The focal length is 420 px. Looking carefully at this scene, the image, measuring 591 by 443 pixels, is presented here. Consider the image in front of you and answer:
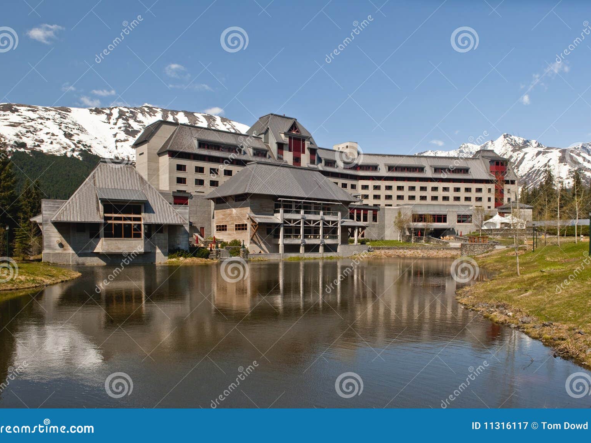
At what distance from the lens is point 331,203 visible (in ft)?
231

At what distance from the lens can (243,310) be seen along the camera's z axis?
21416 mm

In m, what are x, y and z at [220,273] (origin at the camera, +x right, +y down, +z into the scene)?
(-7.08, 4.90, 39.79)

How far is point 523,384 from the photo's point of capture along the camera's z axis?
11990 mm

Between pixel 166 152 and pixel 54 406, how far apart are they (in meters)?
72.0

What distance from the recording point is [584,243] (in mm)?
38183

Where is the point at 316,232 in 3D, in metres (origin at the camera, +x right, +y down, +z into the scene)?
(3.45, 1.84, 70.16)

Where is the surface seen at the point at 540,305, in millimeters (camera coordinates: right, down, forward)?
(11465, 3910, 19939)

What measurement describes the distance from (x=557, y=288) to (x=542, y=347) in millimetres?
7401

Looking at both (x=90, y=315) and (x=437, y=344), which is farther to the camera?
(x=90, y=315)

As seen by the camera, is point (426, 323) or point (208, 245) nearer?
point (426, 323)

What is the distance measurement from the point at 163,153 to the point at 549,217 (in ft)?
217

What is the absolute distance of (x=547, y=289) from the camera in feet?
71.9

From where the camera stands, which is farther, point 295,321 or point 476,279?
point 476,279

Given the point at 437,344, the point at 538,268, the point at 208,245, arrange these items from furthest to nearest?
1. the point at 208,245
2. the point at 538,268
3. the point at 437,344

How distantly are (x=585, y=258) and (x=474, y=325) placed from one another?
14.1 metres

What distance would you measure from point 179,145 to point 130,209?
1336 inches

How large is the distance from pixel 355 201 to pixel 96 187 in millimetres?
43806

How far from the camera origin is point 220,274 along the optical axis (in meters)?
39.1

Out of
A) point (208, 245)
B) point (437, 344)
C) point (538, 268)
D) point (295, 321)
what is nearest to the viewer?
point (437, 344)

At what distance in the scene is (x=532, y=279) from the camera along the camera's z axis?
25618 mm

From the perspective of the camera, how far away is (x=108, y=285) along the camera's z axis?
98.0ft

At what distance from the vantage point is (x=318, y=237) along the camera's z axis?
68845 millimetres
